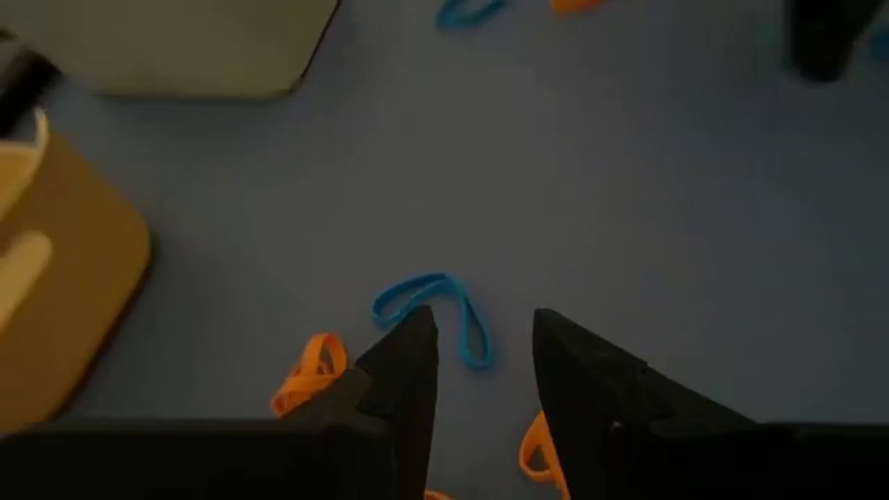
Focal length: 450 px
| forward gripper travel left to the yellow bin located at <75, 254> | 8 centimetres |
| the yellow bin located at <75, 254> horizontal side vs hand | left |
